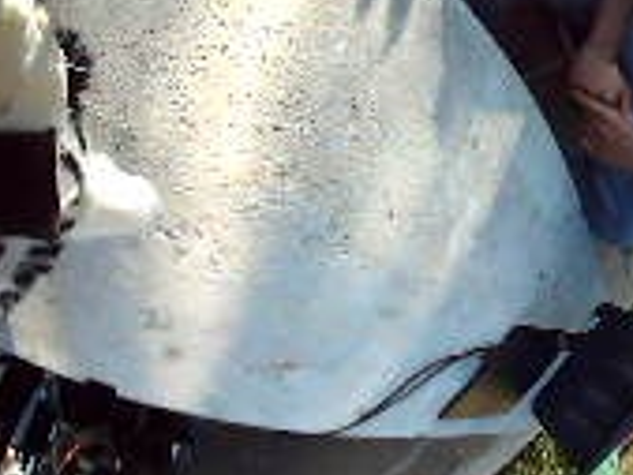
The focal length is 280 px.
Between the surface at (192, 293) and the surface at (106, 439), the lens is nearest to the surface at (192, 293).
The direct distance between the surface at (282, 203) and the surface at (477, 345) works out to 16.2 inches.
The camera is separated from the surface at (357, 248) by 11.3 inches.
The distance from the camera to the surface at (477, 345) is 16.5 inches.
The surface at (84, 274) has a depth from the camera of 8.3 inches.
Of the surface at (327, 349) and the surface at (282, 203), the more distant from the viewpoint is the surface at (327, 349).
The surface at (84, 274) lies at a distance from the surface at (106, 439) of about 15.7 inches.
